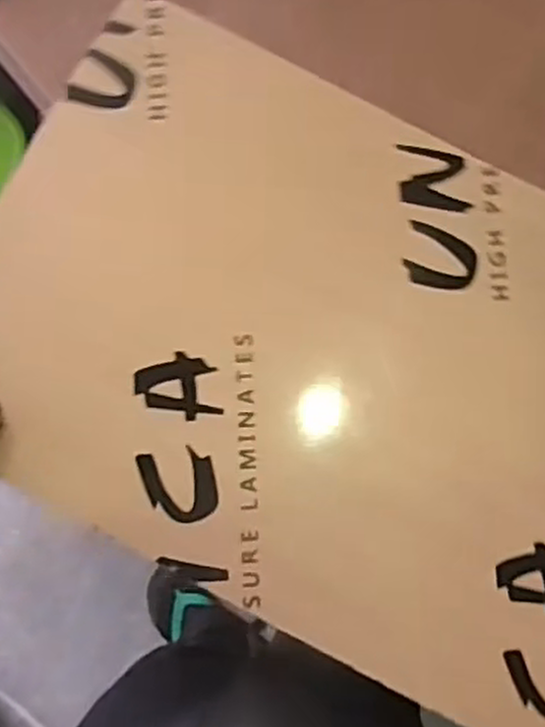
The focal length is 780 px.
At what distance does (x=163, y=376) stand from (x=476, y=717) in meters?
0.326

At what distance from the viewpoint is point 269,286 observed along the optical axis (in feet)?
1.924

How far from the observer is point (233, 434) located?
0.566m

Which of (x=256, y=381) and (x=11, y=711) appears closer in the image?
(x=256, y=381)

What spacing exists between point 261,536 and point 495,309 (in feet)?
0.798

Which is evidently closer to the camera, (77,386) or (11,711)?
(77,386)

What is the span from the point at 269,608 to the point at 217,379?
16.7cm

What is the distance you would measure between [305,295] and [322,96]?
157 mm

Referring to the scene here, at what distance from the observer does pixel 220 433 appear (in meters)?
0.566

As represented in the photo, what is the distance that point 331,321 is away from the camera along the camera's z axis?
0.582 meters

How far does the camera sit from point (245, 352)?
0.578m

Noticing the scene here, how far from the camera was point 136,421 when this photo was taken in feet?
1.850

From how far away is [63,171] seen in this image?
579 millimetres

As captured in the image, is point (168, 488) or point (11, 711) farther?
point (11, 711)

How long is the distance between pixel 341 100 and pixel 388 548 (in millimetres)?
342

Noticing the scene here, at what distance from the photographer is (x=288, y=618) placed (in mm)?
549

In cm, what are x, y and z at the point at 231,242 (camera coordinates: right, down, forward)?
(-3.1, -9.2, 59.0)

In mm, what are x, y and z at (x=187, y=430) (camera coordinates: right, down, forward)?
(-62, 49, 564)

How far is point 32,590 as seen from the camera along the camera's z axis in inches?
54.63

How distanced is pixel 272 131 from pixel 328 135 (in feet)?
0.142

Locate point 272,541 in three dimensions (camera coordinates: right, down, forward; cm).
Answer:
(0.0, 12.8, 55.8)
